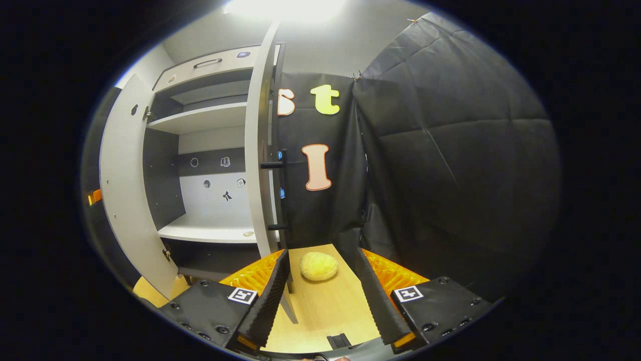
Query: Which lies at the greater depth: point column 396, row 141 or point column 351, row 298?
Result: Point column 396, row 141.
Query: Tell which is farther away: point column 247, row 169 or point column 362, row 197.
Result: Point column 362, row 197.
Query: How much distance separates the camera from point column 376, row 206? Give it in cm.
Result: 96.9 centimeters.
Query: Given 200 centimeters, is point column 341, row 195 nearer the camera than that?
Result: Yes.
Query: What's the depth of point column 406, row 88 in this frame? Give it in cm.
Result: 48.3 centimeters.
